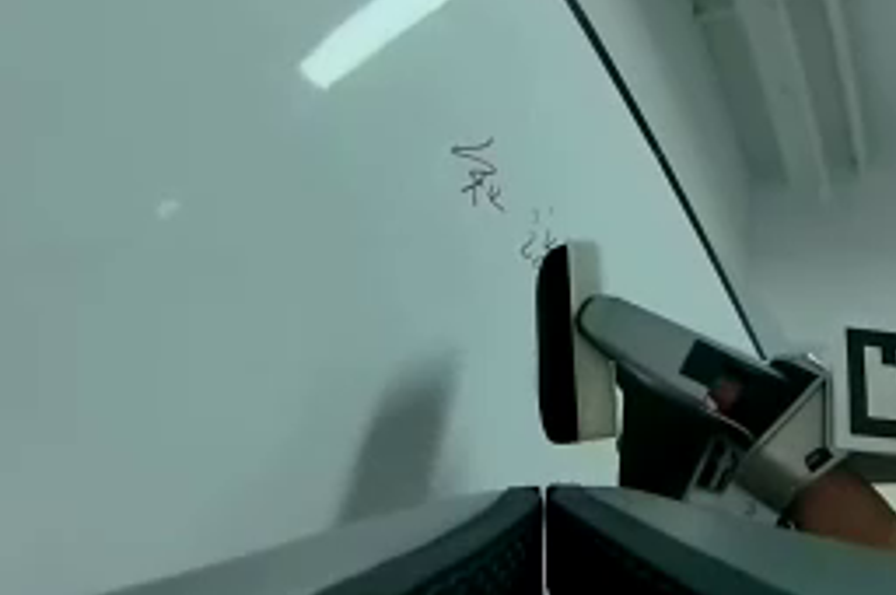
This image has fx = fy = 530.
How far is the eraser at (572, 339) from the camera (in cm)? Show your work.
Physical size: about 10.6 cm
Opposite edges: (564, 247), (582, 442)
Size in pixels = sqrt((582 - 564)^2 + (442 - 247)^2) = 196 px
Depth = focal length * physical size / size in pixels = 530 * 10.6 / 196 = 28.7 cm
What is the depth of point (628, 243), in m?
0.56
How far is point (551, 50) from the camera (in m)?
0.49
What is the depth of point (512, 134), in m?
0.42
